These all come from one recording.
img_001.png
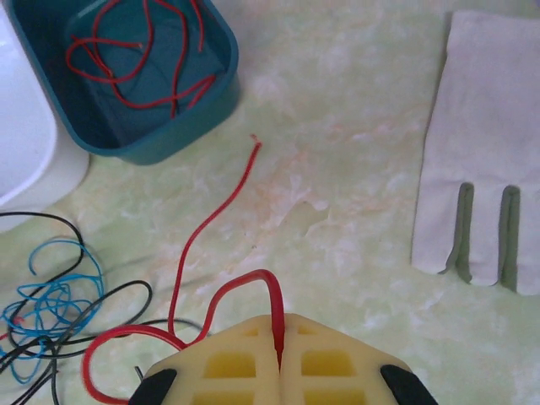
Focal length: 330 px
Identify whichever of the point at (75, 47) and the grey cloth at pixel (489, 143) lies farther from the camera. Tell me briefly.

It would be the point at (75, 47).

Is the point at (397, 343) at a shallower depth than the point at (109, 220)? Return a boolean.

true

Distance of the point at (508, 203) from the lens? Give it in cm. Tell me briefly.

Maybe 27.2 cm.

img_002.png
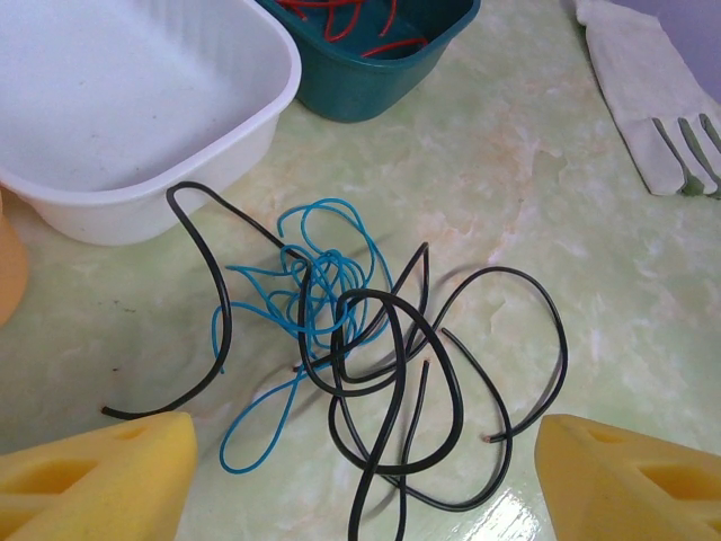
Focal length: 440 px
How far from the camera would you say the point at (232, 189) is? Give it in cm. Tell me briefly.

Maybe 27.1 cm.

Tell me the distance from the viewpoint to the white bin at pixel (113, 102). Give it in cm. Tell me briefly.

Depth: 27.0 cm.

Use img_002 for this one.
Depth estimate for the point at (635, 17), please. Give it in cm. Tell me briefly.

Approximately 49.7 cm.

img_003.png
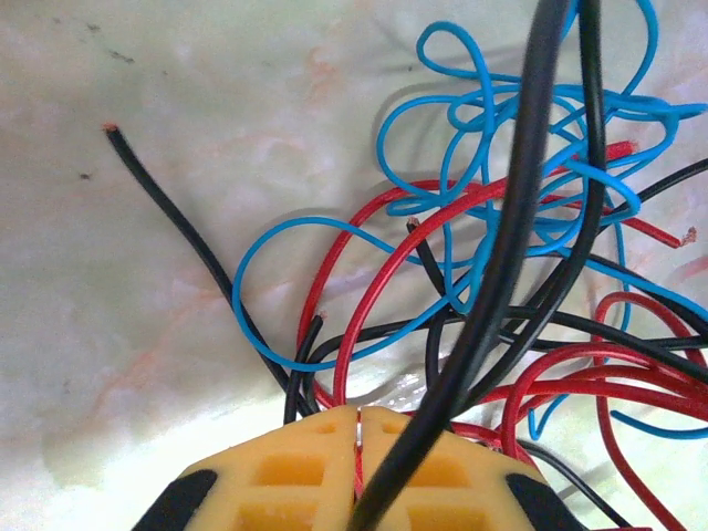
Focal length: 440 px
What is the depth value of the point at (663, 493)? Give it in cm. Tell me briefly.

I'd say 17.2 cm.

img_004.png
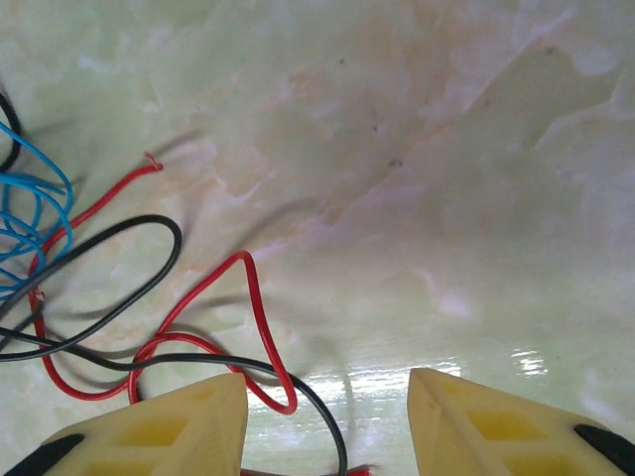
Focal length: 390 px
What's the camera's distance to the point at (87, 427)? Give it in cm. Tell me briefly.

It's roughly 6.7 cm from the lens.

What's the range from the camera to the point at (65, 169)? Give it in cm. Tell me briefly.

16.8 cm, roughly.

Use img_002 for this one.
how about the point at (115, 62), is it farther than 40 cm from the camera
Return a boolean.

false

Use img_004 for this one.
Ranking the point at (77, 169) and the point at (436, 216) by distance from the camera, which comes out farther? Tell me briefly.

the point at (77, 169)

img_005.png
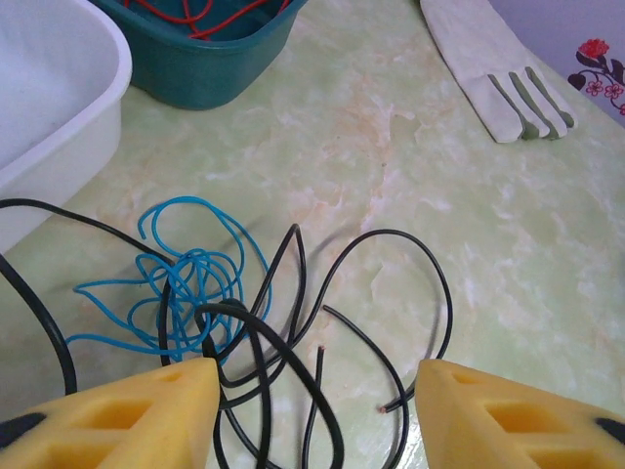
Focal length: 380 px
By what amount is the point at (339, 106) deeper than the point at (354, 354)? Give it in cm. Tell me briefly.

Estimated 9.4 cm.

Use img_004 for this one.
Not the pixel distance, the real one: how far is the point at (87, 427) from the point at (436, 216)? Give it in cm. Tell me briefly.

Best guess: 11.9 cm.

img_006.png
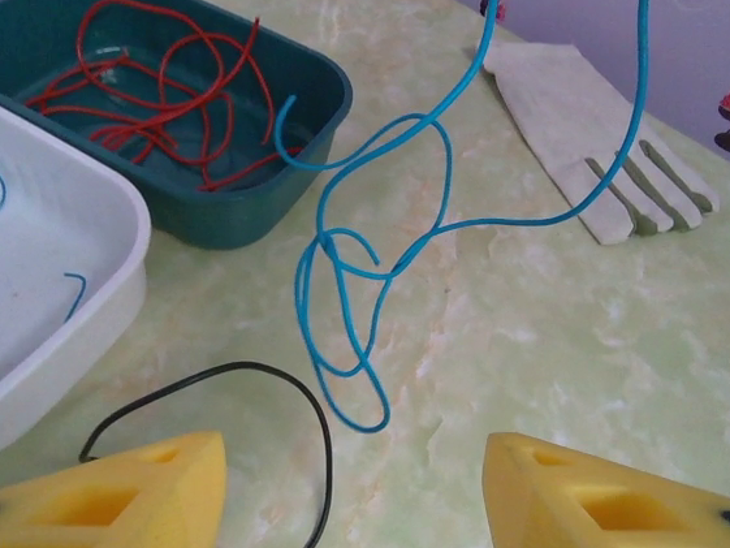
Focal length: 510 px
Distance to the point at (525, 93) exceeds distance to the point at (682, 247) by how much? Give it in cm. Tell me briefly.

Looks like 6.4 cm.

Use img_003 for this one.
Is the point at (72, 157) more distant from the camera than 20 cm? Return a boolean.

false

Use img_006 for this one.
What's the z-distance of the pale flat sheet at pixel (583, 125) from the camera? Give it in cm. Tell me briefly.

Somewhere near 46.3 cm.

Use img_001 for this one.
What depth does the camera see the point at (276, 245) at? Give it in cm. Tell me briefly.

Roughly 30.1 cm from the viewpoint.

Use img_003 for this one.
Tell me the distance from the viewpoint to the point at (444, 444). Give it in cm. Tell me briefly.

The camera is 7.3 cm from the point at (444, 444).

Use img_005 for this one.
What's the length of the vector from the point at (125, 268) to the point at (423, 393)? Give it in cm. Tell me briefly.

About 17.4 cm, straight-line.

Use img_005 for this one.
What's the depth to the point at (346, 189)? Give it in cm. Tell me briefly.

Around 28.1 cm.

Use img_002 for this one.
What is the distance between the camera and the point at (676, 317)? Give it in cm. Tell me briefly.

Depth: 32.8 cm.

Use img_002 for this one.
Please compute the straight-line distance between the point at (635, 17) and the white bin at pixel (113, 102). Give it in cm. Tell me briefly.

Just about 54.9 cm.

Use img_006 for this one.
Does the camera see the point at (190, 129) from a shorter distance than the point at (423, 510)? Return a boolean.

false

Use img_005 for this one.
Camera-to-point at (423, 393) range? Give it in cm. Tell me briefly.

Depth: 8.9 cm.

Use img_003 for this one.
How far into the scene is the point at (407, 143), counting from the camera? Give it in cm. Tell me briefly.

12.7 cm, roughly.

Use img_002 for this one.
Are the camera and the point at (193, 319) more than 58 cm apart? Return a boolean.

false

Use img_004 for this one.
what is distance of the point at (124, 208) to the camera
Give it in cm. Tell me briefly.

It's 16.5 cm away.

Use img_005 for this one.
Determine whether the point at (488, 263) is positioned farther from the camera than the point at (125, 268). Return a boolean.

true

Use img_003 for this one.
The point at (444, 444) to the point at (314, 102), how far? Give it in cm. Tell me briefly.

It's about 9.1 cm.

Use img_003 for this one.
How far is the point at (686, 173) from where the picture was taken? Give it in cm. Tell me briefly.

15.4 cm or so.

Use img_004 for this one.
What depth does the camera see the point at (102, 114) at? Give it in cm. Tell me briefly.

Approximately 16.2 cm.

